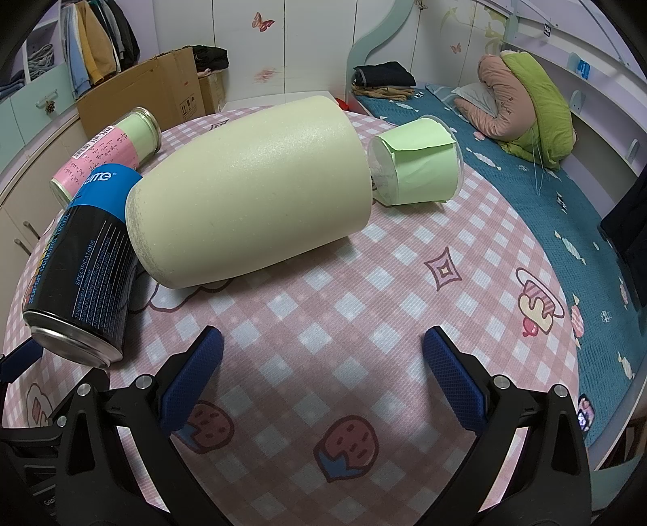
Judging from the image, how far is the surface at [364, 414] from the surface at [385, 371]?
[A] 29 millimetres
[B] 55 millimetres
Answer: [A]
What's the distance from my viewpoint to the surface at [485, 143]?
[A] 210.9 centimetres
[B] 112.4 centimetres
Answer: [B]
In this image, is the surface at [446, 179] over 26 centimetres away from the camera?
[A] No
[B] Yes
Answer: [A]
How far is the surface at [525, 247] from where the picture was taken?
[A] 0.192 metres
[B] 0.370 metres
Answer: [A]
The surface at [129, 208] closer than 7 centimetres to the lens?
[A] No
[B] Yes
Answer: [A]
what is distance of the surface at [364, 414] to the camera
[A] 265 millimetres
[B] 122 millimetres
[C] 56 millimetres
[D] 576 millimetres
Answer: [B]
